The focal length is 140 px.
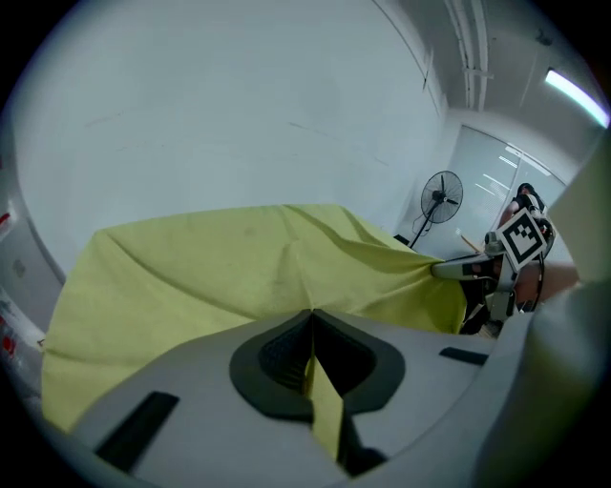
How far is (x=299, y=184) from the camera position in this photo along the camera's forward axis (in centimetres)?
68.4

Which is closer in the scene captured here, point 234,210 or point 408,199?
point 234,210

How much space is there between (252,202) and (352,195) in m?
0.714

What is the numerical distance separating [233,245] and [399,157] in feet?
4.982

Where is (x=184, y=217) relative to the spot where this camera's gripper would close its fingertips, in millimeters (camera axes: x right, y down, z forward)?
(-321, -115, 191)

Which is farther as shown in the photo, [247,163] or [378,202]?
[378,202]

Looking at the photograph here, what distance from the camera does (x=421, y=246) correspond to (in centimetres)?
209.2

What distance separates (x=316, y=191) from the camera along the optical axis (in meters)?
0.771

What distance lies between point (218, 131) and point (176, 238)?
0.391 meters

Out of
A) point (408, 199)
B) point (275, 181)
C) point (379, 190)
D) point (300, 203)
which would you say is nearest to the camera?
point (275, 181)

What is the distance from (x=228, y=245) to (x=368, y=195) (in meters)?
1.156

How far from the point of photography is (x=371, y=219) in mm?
1391

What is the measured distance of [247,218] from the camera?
368 millimetres

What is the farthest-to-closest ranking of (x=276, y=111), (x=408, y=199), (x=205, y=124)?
1. (x=408, y=199)
2. (x=276, y=111)
3. (x=205, y=124)

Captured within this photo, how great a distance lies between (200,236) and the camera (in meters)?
0.265

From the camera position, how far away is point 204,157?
0.390m

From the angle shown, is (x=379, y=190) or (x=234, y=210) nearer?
(x=234, y=210)

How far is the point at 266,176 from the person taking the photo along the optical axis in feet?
1.868

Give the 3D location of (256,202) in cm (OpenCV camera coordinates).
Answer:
(-22.4, -17.5, 60.5)

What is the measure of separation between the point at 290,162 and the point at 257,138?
7.12 inches

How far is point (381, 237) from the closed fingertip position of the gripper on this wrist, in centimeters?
43.3

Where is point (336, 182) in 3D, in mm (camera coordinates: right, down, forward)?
(178, -361, 826)

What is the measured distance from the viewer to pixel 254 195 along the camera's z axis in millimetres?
582

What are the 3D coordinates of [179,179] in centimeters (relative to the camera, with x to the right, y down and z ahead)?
(-43.8, -21.4, 37.3)

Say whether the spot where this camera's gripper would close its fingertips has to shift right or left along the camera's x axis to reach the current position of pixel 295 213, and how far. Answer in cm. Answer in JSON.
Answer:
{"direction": "left", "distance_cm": 4.6}

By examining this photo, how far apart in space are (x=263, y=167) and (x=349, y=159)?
54.0 cm
